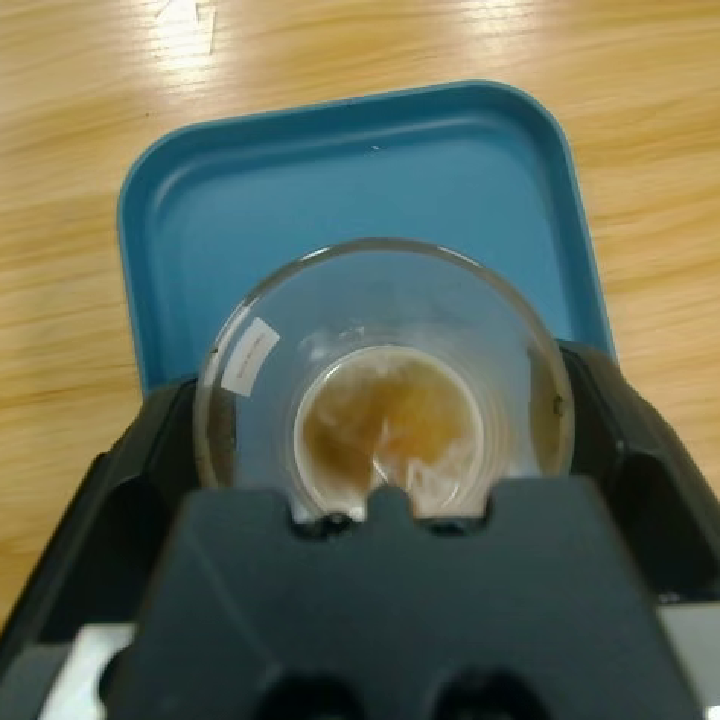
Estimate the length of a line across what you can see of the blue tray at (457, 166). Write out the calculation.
Real span ≈ 17.8 cm
Opposite edges: (122, 250), (583, 214)
Span in pixels = √((583 − 122)² + (250 − 214)²) = 462 px
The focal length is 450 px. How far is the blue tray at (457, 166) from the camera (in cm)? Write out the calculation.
Distance = focal length × real span / span in pixels = 450 × 17.8 / 462 = 17.3 cm
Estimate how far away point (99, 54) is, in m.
0.190
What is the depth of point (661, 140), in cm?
18.7
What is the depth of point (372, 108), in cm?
17.8
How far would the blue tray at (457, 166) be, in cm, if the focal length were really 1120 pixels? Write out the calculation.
Distance = focal length × real span / span in pixels = 1120 × 17.8 / 462 = 43.2 cm
